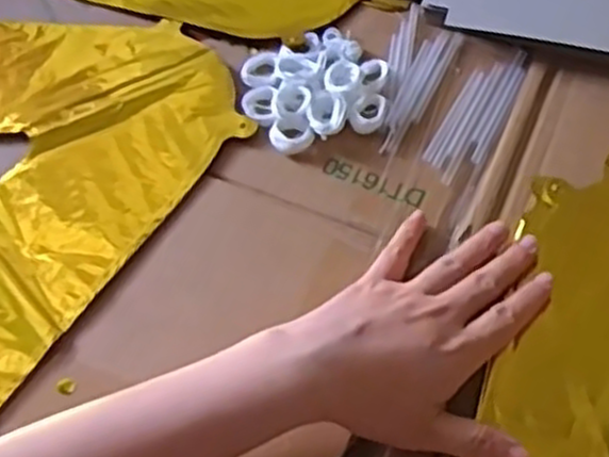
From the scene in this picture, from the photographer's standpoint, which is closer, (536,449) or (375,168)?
(536,449)

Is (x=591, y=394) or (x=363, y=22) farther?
(x=363, y=22)

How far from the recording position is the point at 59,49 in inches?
22.31

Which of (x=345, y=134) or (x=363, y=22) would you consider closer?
(x=345, y=134)

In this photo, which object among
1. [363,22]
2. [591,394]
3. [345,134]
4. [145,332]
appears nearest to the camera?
[591,394]

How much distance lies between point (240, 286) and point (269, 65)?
0.507 ft

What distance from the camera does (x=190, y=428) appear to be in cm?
36.7

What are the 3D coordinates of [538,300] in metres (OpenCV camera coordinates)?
(0.124, 0.038, 0.439)

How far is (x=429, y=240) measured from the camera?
0.47 m

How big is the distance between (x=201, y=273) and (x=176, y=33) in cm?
18.1

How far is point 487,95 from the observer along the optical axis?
0.53 meters

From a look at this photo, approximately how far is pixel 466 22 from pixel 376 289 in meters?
0.22

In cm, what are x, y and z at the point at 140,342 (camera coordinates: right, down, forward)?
(-8.8, 6.1, 46.3)

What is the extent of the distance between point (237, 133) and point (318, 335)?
170 mm

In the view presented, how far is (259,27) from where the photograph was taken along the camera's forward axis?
0.57m

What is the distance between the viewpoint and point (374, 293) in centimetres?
43.2

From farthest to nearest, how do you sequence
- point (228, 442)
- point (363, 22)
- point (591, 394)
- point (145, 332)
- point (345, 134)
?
1. point (363, 22)
2. point (345, 134)
3. point (145, 332)
4. point (591, 394)
5. point (228, 442)

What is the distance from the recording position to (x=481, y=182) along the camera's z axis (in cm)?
49.2

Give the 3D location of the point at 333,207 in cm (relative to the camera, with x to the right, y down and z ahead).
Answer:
(1.8, -1.3, 49.5)

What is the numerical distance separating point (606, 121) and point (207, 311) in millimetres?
268

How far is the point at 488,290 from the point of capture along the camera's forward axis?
1.435 ft

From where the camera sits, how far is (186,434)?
0.37 m

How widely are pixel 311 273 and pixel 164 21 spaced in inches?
8.56
